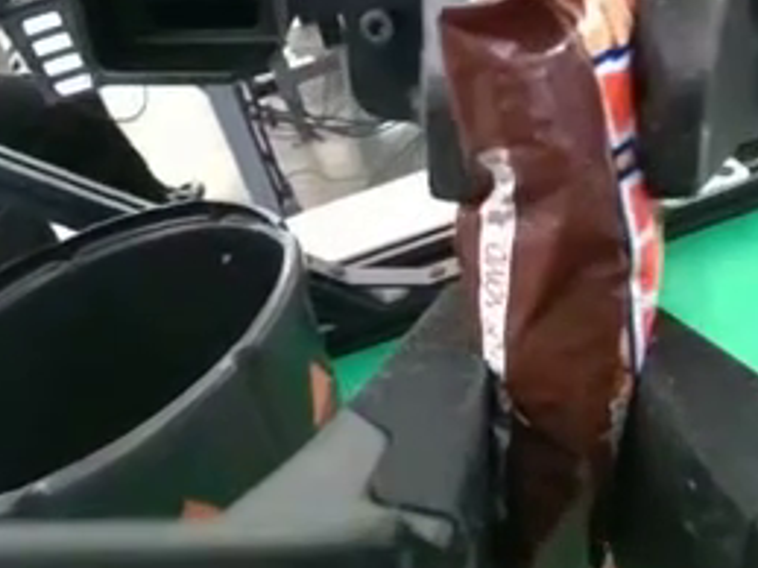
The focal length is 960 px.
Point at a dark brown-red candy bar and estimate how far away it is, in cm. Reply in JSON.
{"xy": [554, 223], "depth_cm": 8.0}
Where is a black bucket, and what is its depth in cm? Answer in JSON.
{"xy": [106, 393], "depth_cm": 42.7}
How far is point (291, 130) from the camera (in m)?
2.699
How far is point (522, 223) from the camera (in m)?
0.081
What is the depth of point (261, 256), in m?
0.384
